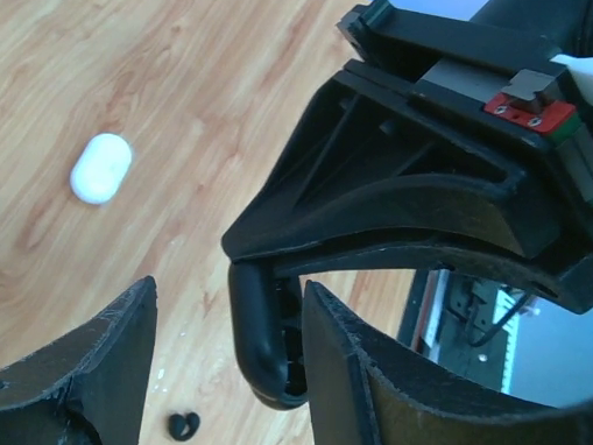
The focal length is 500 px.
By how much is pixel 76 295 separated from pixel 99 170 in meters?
0.105

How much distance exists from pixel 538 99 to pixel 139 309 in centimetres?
9.7

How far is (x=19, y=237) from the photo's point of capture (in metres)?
0.378

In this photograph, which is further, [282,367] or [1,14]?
[1,14]

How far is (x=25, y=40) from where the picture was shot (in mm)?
432

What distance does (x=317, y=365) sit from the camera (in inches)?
4.64

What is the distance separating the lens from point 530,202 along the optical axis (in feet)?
0.379

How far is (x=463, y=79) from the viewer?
13.5 cm

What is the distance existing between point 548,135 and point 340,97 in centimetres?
8.9

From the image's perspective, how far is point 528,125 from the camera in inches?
4.39

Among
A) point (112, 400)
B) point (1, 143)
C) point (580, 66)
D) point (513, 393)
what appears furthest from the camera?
point (513, 393)

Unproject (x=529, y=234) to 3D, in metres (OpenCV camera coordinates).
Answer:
(0.051, 0.003, 0.119)

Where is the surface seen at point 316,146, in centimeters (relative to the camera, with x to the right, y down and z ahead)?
(0.7, -2.9, 19.4)

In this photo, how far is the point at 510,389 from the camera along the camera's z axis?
61.4 centimetres

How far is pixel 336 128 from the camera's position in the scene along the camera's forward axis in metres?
0.174

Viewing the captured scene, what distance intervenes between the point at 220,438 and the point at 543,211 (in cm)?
36.9

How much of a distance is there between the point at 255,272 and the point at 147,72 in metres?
0.368

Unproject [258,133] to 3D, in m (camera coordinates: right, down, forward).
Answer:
(-0.043, -0.096, 0.542)

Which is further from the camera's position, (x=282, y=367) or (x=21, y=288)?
(x=21, y=288)

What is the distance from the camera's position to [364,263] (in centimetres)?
17.8

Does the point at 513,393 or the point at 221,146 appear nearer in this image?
the point at 221,146

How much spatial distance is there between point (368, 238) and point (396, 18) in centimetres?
7.1

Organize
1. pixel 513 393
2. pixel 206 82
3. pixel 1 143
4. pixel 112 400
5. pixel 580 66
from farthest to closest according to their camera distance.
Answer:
pixel 513 393, pixel 206 82, pixel 1 143, pixel 580 66, pixel 112 400
